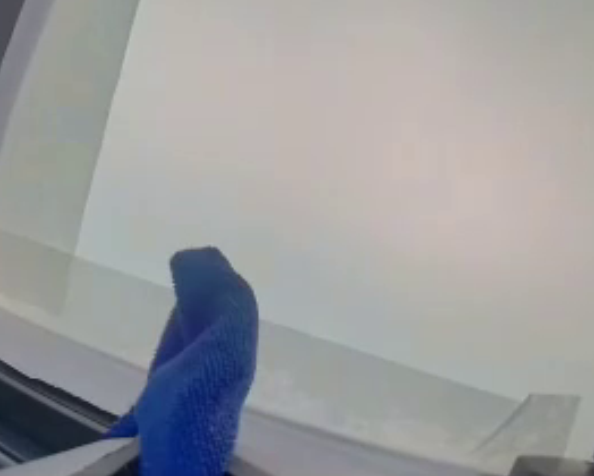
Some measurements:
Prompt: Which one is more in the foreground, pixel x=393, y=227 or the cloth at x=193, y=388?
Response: the cloth at x=193, y=388

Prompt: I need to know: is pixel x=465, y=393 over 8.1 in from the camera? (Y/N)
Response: N

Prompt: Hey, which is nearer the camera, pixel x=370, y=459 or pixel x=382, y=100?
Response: pixel x=370, y=459

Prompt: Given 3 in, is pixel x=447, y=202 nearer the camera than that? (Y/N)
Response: N

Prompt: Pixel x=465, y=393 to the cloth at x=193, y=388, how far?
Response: approx. 5.4 in

